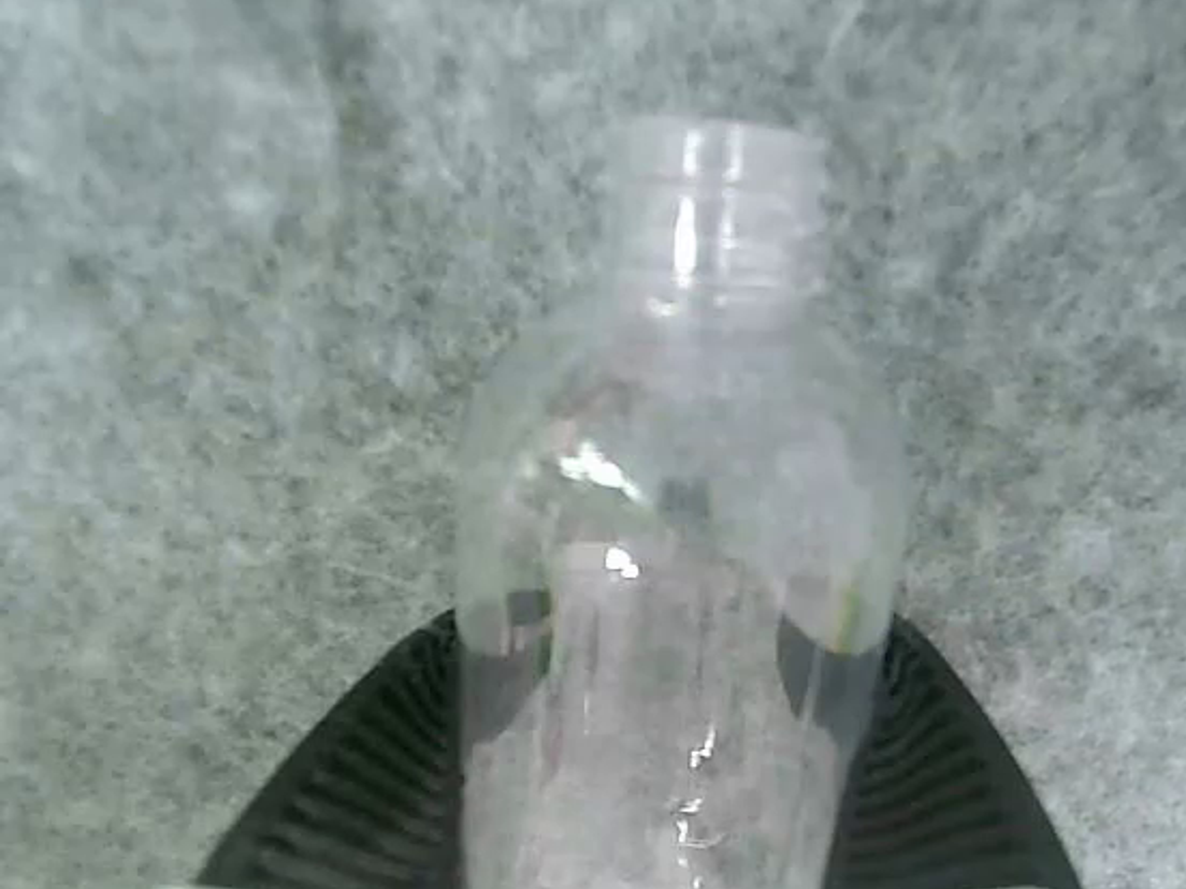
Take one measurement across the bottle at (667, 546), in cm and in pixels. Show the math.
Physical span ≈ 5.5 cm
Endpoints: (460, 540), (900, 553)
Span in pixels = √((900 − 460)² + (553 − 540)²) = 440 px
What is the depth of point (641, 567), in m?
0.109
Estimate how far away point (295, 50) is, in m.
0.100
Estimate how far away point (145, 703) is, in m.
0.129
